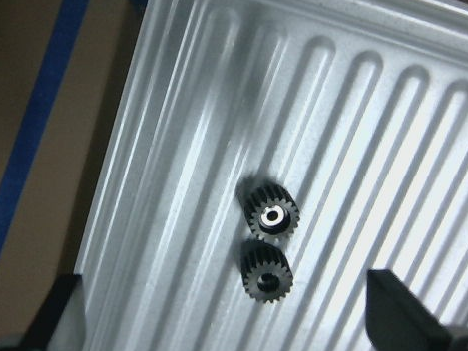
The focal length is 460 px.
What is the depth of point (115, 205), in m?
0.20
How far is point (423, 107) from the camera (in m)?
0.19
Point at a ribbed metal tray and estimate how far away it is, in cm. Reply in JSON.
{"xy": [315, 75], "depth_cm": 18.8}
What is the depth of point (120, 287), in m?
0.21
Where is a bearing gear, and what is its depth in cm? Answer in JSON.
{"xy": [266, 272], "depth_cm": 19.8}
